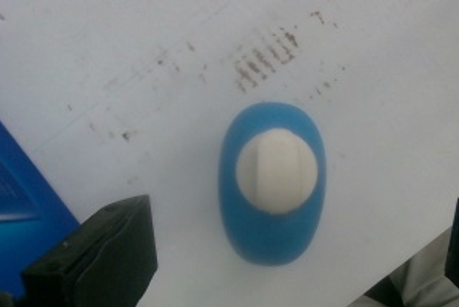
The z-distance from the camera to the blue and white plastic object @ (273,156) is 13 centimetres.
